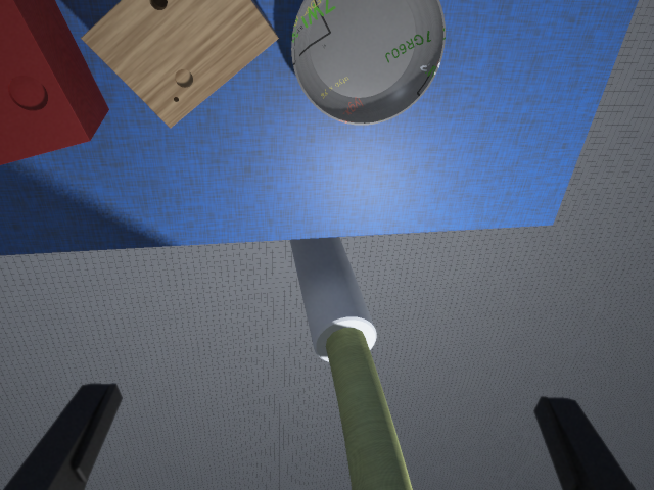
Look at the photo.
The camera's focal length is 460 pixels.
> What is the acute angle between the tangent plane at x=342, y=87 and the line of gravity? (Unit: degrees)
90
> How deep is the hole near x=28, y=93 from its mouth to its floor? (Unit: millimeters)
3
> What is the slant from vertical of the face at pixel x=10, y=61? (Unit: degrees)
90
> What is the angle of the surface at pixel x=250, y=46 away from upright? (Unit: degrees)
90
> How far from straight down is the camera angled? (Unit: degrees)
36
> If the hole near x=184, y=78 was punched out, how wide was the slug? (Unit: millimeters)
14
